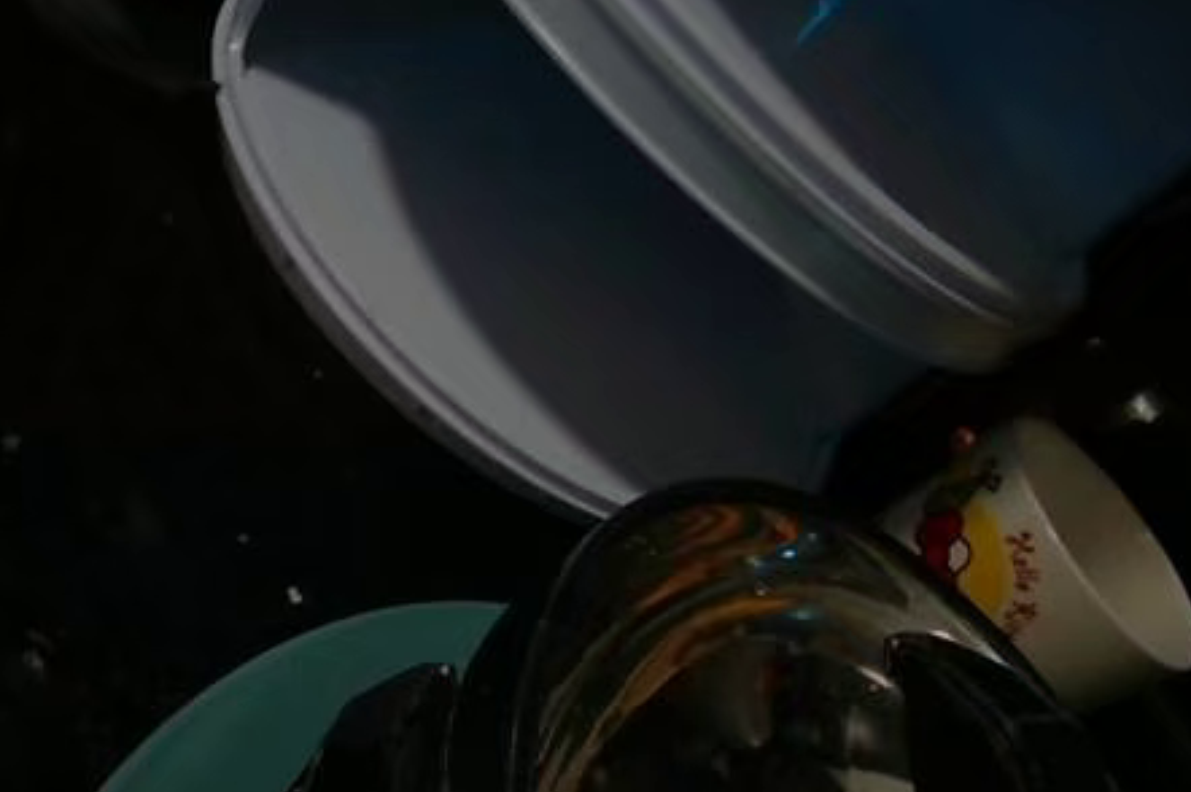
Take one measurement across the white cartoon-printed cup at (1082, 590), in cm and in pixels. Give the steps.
True size ≈ 9.0 cm
Opposite edges: (953, 461), (1164, 672)
Size in pixels = √((1164 - 953)² + (672 - 461)²) = 298 px
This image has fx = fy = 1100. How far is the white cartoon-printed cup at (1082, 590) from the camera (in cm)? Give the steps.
Depth = focal length · true size / size in pixels = 1100 · 9.0 / 298 = 33.2 cm
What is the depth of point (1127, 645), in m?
0.33
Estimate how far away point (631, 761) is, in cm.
16.7
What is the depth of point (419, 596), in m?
0.27
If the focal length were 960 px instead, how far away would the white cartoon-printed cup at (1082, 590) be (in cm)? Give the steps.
Depth = focal length · true size / size in pixels = 960 · 9.0 / 298 = 29.0 cm
